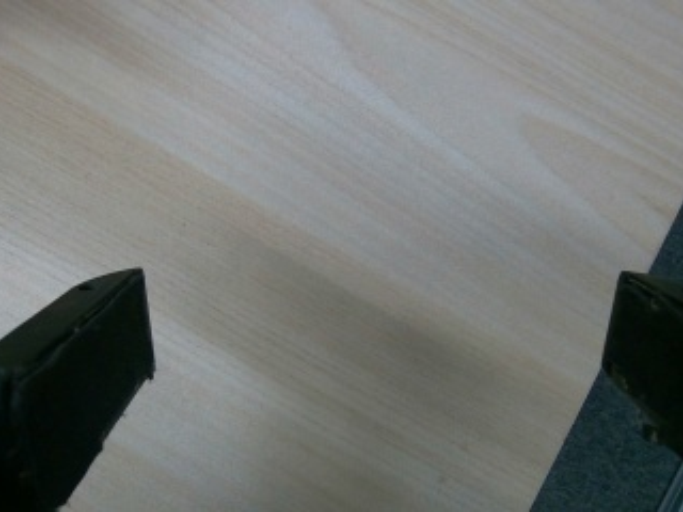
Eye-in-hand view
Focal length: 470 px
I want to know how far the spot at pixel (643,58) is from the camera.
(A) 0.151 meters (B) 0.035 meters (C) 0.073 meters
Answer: A
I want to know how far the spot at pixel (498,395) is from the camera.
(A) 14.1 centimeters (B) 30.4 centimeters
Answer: A
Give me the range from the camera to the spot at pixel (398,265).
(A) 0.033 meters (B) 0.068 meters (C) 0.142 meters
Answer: C
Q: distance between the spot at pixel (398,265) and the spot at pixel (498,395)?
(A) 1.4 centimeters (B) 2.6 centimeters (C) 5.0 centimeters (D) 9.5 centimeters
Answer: C
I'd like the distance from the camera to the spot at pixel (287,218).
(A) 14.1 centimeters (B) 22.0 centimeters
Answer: A
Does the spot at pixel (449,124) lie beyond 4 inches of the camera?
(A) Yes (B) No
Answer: A
